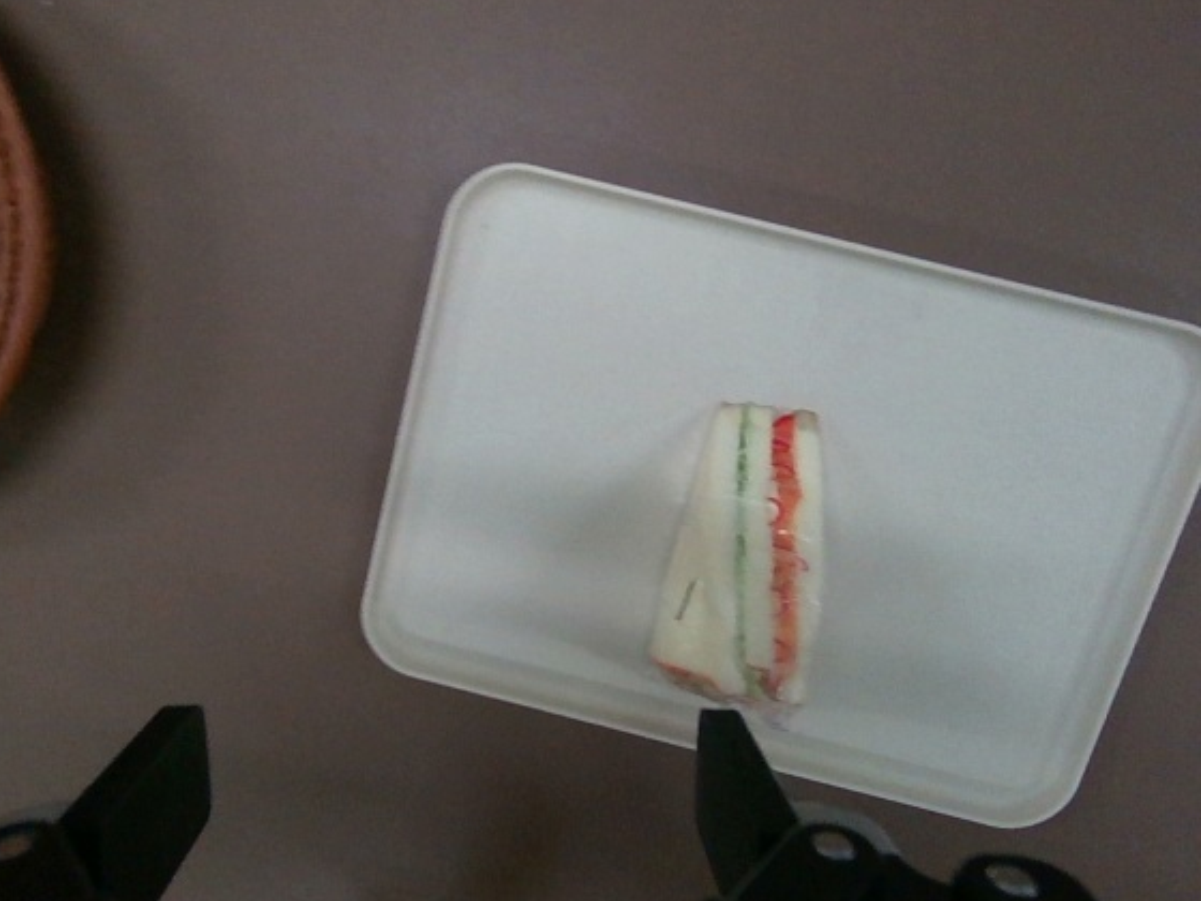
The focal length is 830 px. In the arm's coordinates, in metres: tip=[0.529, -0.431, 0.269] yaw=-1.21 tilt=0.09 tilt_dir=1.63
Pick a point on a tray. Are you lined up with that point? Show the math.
Tray: at (537, 442)
Going straight down, the gripper lands at: (539, 481)
Gap right in the picture: about -0.001 m
Gap up in the picture: about 0.021 m
Picture right, in the arm's axes = (cos(yaw), sin(yaw)) = (cos(-1.21), sin(-1.21)) = (0.353, -0.936)
Picture up, in the arm's axes = (-sin(yaw), cos(yaw)) = (0.936, 0.353)
Move = gap right * picture right + gap up * picture up = -0.001 * (0.353, -0.936) + 0.021 * (0.936, 0.353) = (0.019, 0.008) m
New position = tip + move = (0.529, -0.431) + (0.019, 0.008) = (0.548, -0.423) m
Distance to move = sqrt(0.019^2 + 0.008^2) = 0.021 m
Lined up (within 0.02 m)? 0.021 >= 0.02, so no
